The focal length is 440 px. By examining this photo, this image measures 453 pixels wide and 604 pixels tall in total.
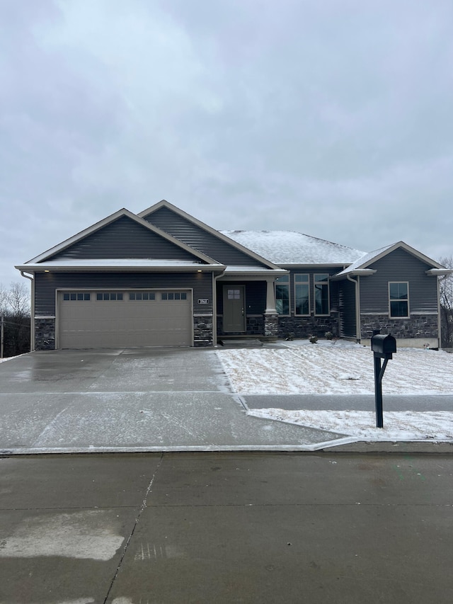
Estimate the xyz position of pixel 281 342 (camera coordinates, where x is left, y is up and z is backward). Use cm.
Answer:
(-250, -184, -1991)

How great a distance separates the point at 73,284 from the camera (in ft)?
53.0

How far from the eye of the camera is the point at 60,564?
295 cm

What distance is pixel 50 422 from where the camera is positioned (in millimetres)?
6305

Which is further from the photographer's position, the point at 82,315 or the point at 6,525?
the point at 82,315

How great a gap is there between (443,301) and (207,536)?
159ft

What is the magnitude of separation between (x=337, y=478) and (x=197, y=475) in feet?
4.71

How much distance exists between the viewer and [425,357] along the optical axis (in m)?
16.0

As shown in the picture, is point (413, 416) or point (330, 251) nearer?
point (413, 416)

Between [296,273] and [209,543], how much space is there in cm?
1877

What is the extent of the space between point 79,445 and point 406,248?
1791 centimetres

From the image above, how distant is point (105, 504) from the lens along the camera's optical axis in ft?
12.6

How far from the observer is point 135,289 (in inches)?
644

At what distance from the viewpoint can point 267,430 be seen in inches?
235

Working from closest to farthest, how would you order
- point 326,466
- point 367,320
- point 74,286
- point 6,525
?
point 6,525, point 326,466, point 74,286, point 367,320

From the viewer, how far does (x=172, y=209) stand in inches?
763

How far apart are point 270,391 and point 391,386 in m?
2.62

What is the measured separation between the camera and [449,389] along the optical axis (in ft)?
28.5

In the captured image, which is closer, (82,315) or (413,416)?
(413,416)

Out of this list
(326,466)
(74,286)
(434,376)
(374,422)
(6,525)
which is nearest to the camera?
(6,525)

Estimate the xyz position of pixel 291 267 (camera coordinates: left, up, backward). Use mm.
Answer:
(-3141, 1682, -21141)

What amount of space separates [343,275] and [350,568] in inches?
705

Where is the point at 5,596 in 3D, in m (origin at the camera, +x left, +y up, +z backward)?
(1.33, -1.77, -2.62)
